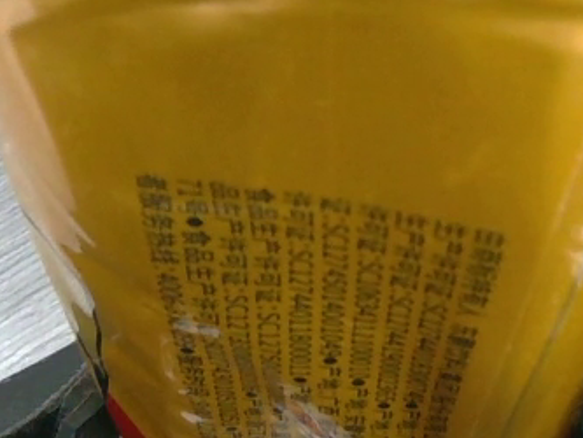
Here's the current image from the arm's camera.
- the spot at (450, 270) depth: 5.4 cm
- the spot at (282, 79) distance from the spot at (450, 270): 2.0 cm
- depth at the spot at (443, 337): 6.0 cm
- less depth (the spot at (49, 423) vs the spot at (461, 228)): the spot at (461, 228)
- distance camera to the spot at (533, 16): 4.4 cm
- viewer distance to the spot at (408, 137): 4.8 cm
